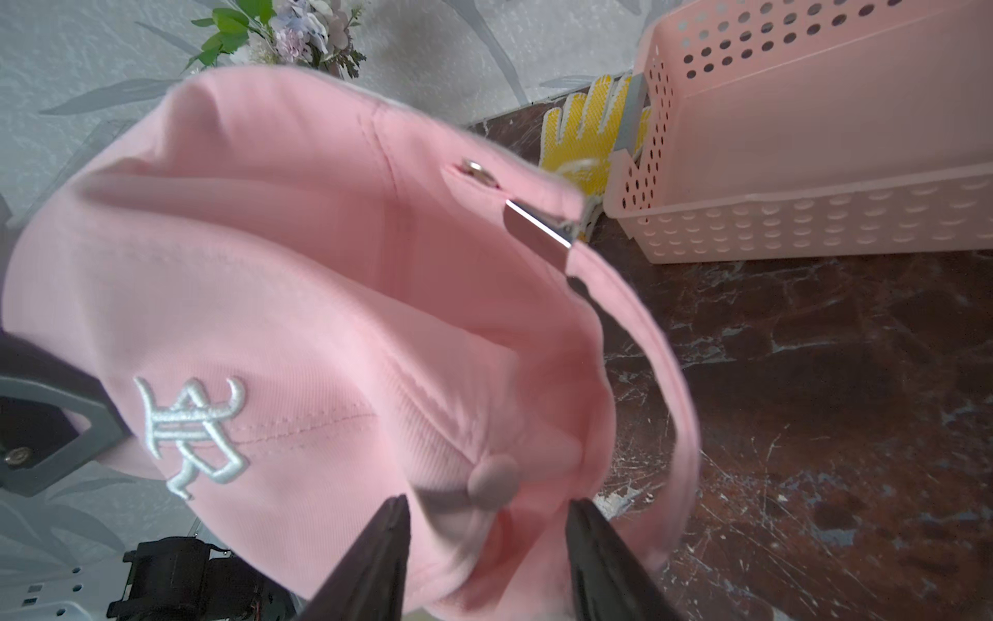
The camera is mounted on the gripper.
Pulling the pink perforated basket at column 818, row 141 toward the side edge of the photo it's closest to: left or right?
Right
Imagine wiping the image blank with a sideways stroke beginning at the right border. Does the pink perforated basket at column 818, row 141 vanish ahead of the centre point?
Yes
